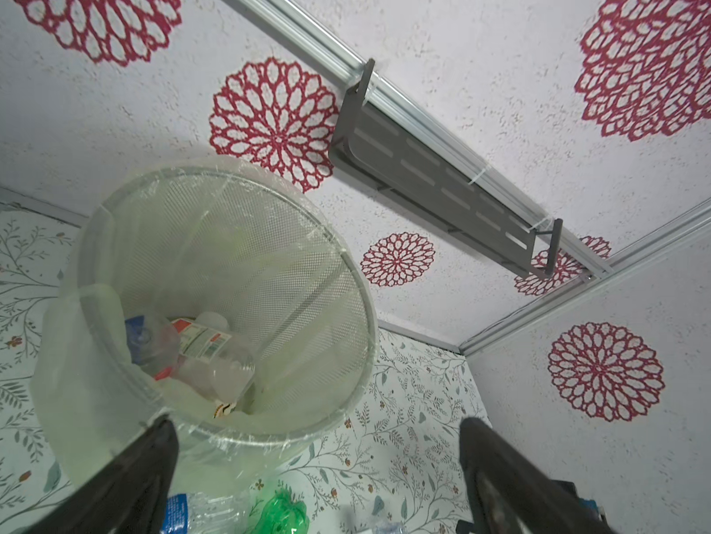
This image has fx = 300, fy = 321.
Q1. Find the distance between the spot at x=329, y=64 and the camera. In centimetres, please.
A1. 37.4 centimetres.

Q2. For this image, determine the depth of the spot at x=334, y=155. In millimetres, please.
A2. 385 millimetres.

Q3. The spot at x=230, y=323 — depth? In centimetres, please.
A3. 46.6 centimetres.

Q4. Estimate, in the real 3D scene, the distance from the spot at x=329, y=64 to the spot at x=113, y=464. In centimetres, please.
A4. 42.0 centimetres.

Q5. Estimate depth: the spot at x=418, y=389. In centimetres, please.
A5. 72.1 centimetres.

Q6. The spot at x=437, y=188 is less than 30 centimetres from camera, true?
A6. No.

